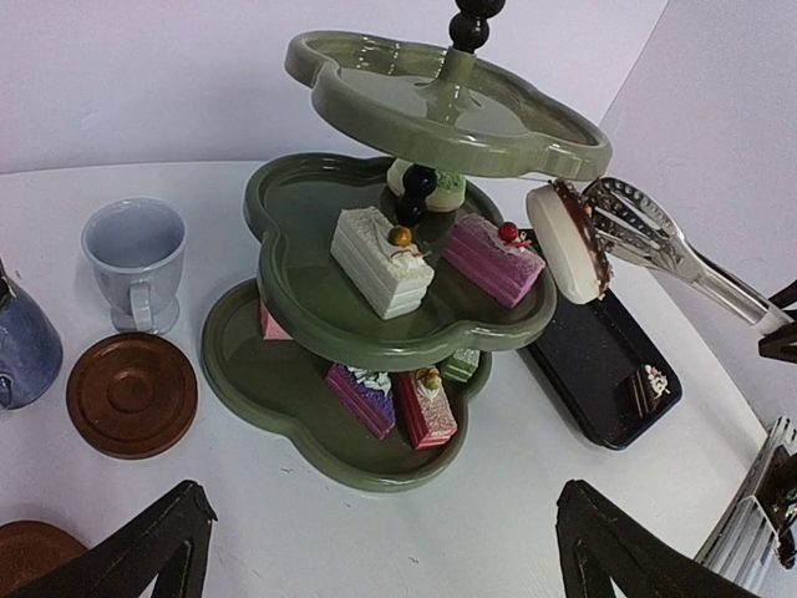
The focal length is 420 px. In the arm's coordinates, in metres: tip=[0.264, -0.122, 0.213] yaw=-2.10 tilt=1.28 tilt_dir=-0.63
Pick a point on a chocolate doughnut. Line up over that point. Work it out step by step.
Chocolate doughnut: at (563, 243)
Going straight down, the gripper lands at: (284, 589)
Gap right in the picture ~ 0.087 m
Gap up in the picture ~ 0.130 m
Picture right, in the arm's axes = (cos(yaw), sin(yaw)) = (cos(-2.10), sin(-2.10)) = (-0.505, -0.863)
Picture up, in the arm's axes = (-sin(yaw), cos(yaw)) = (0.863, -0.505)
Move = gap right * picture right + gap up * picture up = 0.087 * (-0.505, -0.863) + 0.130 * (0.863, -0.505) = (0.068, -0.141) m
New position = tip + move = (0.264, -0.122) + (0.068, -0.141) = (0.332, -0.263) m
Distance to move = sqrt(0.068**2 + (-0.141)**2) = 0.157 m
Lined up to begin with (within 0.02 m)? 0.157 >= 0.02, so no
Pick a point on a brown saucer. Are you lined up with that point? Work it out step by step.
Brown saucer: at (131, 393)
Going straight down, the gripper lands at: (284, 589)
Gap right in the picture ~ -0.141 m
Gap up in the picture ~ 0.120 m
Picture right, in the arm's axes = (cos(yaw), sin(yaw)) = (cos(-2.10), sin(-2.10)) = (-0.505, -0.863)
Picture up, in the arm's axes = (-sin(yaw), cos(yaw)) = (0.863, -0.505)
Move = gap right * picture right + gap up * picture up = -0.141 * (-0.505, -0.863) + 0.120 * (0.863, -0.505) = (0.175, 0.061) m
New position = tip + move = (0.264, -0.122) + (0.175, 0.061) = (0.439, -0.061) m
Distance to move = sqrt(0.175**2 + 0.061**2) = 0.185 m
Lined up (within 0.02 m)? 0.185 >= 0.02, so no
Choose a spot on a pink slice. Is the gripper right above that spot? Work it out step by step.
Pink slice: at (492, 259)
Going straight down, the gripper lands at: (284, 589)
Gap right in the picture ~ 0.093 m
Gap up in the picture ~ 0.195 m
Picture right, in the arm's axes = (cos(yaw), sin(yaw)) = (cos(-2.10), sin(-2.10)) = (-0.505, -0.863)
Picture up, in the arm's axes = (-sin(yaw), cos(yaw)) = (0.863, -0.505)
Move = gap right * picture right + gap up * picture up = 0.093 * (-0.505, -0.863) + 0.195 * (0.863, -0.505) = (0.121, -0.179) m
New position = tip + move = (0.264, -0.122) + (0.121, -0.179) = (0.385, -0.301) m
Distance to move = sqrt(0.121**2 + (-0.179)**2) = 0.216 m
Lined up (within 0.02 m)? 0.216 >= 0.02, so no
